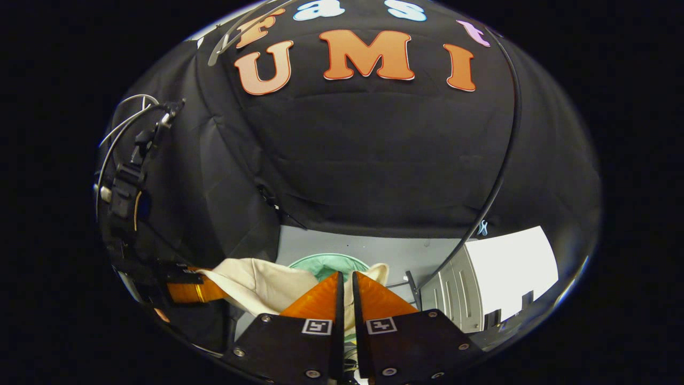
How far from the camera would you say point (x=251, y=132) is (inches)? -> about 29.5 inches
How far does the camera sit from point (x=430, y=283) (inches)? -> about 27.1 inches
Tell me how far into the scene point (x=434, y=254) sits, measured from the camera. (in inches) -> about 45.0 inches
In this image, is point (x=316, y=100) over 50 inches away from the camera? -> no
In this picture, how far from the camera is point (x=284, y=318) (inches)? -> about 2.6 inches
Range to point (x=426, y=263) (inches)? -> about 42.8 inches
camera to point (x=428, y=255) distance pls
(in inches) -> about 45.0 inches
